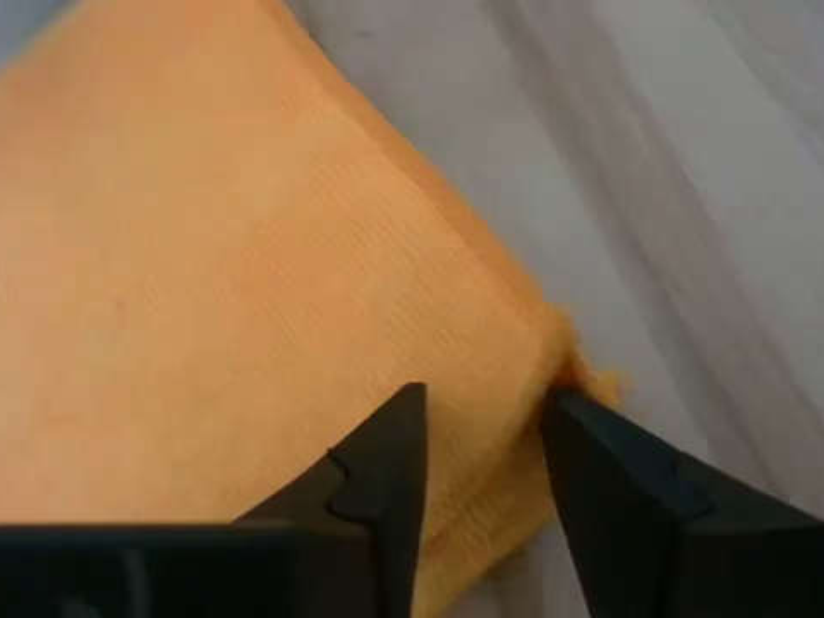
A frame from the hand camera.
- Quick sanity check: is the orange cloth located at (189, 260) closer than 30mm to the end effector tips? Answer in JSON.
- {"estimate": false}
